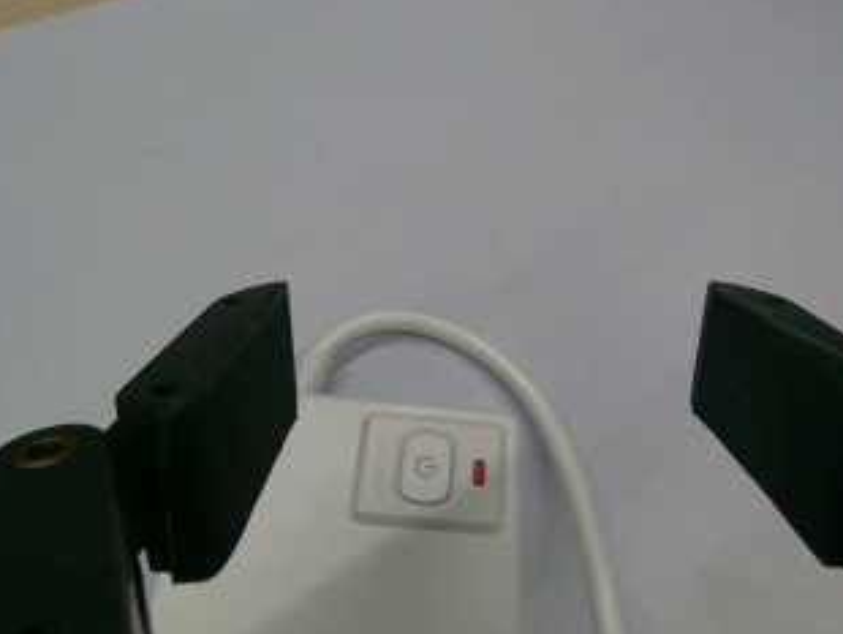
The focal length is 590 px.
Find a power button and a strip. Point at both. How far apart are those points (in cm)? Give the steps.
Power button: at (422, 466), depth ≈ 15.2 cm
Strip: at (316, 531), depth ≈ 14.5 cm
Gap in the image plane ≈ 2.9 cm
Depth gap = 15.2 - 14.5 = 0.7 cm
Straight-line distance = sqrt(gap in the image plane^2 + depth gap^2) = sqrt(2.9^2 + 0.7^2) = 3.0 cm
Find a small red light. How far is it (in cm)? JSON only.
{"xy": [479, 472], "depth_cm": 15.2}
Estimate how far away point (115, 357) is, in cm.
19.2
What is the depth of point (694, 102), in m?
0.28
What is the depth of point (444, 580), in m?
0.14
